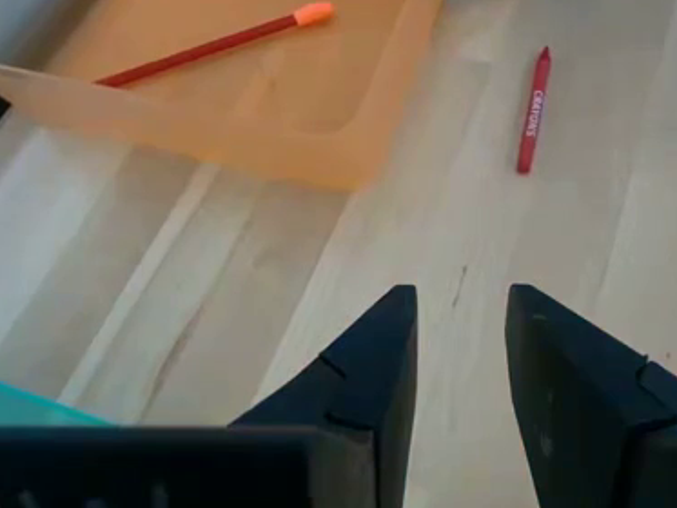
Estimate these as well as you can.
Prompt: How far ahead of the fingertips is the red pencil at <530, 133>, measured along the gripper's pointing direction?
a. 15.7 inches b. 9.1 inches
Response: b

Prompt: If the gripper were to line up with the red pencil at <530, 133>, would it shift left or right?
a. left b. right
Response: b

